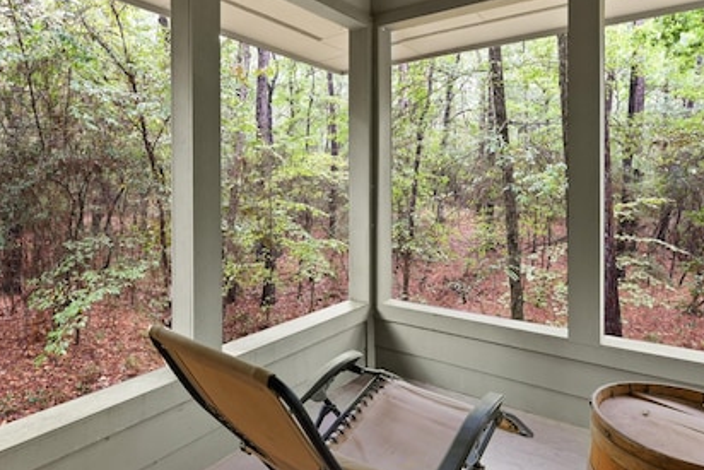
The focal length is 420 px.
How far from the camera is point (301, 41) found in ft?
11.9

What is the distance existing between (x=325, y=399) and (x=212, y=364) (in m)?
0.69

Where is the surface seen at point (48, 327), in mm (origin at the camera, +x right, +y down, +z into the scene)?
(-2543, 746, 3617)

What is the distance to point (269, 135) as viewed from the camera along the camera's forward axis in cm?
540

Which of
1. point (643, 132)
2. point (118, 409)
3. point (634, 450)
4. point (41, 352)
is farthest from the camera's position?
point (643, 132)

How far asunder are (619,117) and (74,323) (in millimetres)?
6024

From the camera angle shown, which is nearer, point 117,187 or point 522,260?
point 117,187

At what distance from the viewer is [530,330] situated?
104 inches

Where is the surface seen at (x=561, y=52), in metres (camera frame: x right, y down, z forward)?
(2.62, -2.31, 4.97)

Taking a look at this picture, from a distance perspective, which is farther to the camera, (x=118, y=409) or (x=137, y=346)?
(x=137, y=346)

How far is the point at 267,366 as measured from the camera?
2458 mm

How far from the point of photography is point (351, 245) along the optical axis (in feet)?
10.7

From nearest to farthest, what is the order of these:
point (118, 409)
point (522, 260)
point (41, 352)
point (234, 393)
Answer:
point (234, 393) < point (118, 409) < point (41, 352) < point (522, 260)

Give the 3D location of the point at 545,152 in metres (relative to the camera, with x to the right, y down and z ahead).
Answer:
(2.39, -1.04, 5.03)

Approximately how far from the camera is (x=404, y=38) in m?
3.49

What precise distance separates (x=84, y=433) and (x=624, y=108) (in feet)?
18.9

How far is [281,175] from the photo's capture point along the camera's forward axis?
17.1 ft

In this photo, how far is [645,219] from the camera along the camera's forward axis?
4.70m

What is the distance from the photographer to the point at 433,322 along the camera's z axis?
3.00 m

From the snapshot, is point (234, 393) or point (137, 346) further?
point (137, 346)

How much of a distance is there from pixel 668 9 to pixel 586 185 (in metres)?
1.70

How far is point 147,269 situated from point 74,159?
120cm

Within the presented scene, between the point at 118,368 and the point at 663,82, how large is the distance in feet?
21.0
